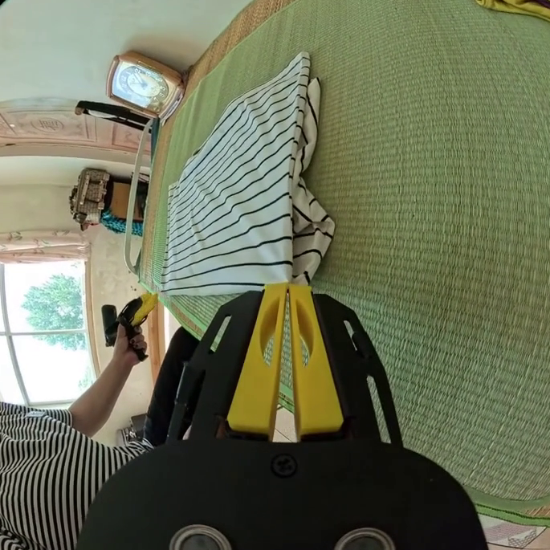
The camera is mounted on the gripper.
From where the picture was taken, the point at x=187, y=233 is about 48 cm away.
The range from the camera to the point at x=247, y=326 is 9 cm.
Depth-wise, of the point at x=186, y=140 and the point at x=242, y=169, the nearer is the point at x=242, y=169.
The segment joining the point at x=322, y=335 and the point at x=417, y=428 has a length of 14 cm.
The actual distance between the point at x=186, y=140 and the point at x=187, y=233 is close to 36 cm.
The z-distance from the camera to the point at x=223, y=385 is 7 cm.
The depth gap between the point at x=322, y=335 and the farther point at x=417, y=428 is 4 cm.
